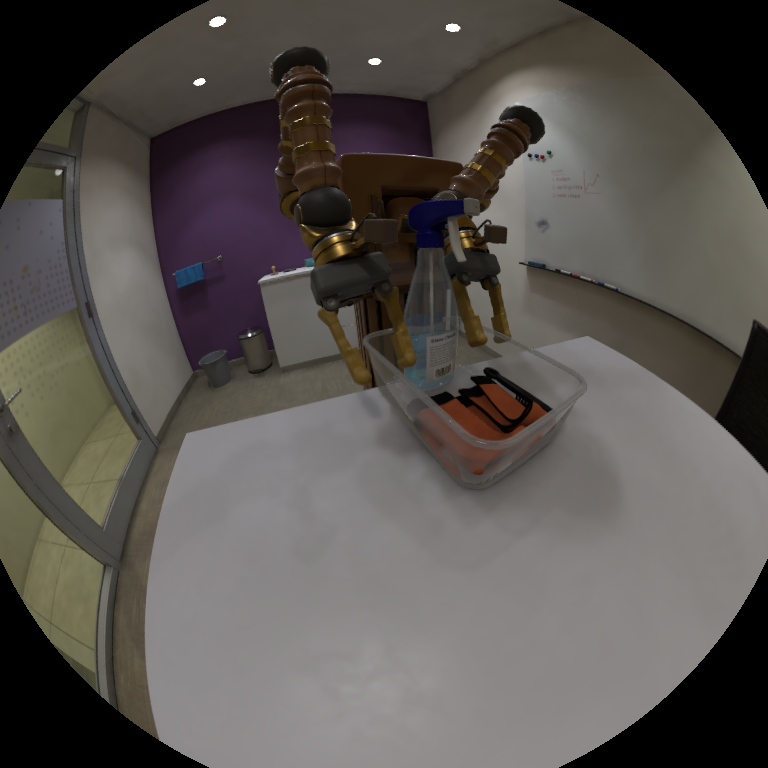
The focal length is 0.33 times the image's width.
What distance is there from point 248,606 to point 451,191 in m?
0.543

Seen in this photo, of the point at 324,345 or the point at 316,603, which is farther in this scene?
the point at 324,345

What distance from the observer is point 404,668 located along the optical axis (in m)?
0.090

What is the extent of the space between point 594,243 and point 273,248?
2.331 metres

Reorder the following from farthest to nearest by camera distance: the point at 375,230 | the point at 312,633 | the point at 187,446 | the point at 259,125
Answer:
the point at 259,125, the point at 187,446, the point at 375,230, the point at 312,633

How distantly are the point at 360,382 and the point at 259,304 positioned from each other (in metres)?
2.244

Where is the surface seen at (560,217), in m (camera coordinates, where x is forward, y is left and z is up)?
(0.966, -0.992, 0.936)

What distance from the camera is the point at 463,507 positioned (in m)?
0.202

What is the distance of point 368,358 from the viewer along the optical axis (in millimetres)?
711

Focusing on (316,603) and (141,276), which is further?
(141,276)

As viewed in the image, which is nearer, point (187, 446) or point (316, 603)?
point (316, 603)

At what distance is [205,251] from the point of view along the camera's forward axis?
1.634 meters

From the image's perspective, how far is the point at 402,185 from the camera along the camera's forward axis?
1.452 feet

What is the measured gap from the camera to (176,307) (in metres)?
1.753

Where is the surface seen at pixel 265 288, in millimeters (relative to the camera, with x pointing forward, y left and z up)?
(1638, 870, 702)

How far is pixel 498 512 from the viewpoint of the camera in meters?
0.191

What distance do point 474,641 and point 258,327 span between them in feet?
7.655

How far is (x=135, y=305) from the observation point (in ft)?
3.858

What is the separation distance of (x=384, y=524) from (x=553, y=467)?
18.6cm

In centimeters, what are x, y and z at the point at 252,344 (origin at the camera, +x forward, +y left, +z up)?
(194.8, 111.9, 33.6)

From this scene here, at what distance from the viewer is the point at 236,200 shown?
1.513m

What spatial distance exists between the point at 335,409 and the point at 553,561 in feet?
1.008

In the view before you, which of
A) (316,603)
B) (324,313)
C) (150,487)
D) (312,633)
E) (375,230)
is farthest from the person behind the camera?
(150,487)
